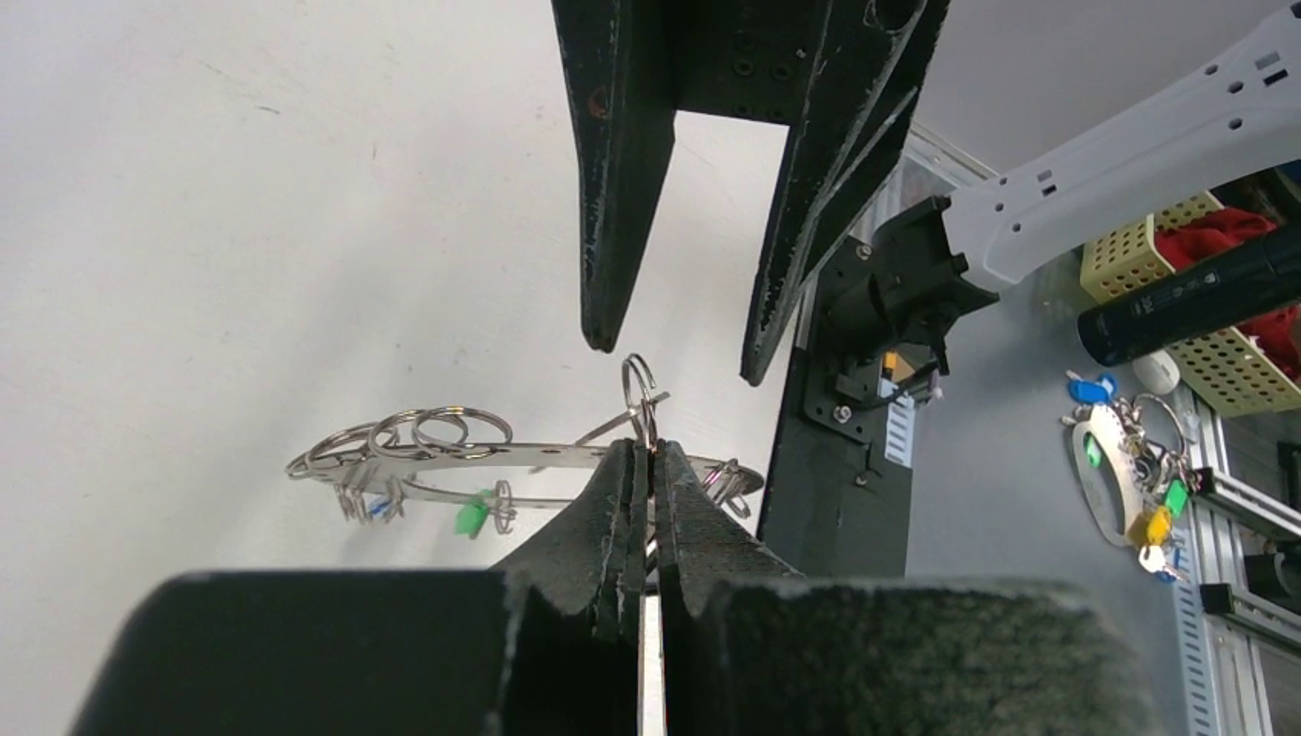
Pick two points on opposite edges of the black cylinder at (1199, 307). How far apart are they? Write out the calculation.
Real size ≈ 6.4 cm
Edges: (1185, 271), (1209, 332)
Size in pixels = √((1209 − 1185)² + (332 − 271)²) = 66 px
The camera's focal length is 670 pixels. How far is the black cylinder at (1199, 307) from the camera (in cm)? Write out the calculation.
Depth = focal length × real size ÷ size in pixels = 670 × 6.4 ÷ 66 = 65.0 cm
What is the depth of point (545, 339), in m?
0.458
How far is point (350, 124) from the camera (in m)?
0.453
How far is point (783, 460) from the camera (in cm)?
50.4
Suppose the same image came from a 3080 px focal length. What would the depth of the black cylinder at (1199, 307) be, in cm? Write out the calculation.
Depth = focal length × real size ÷ size in pixels = 3080 × 6.4 ÷ 66 = 298.7 cm
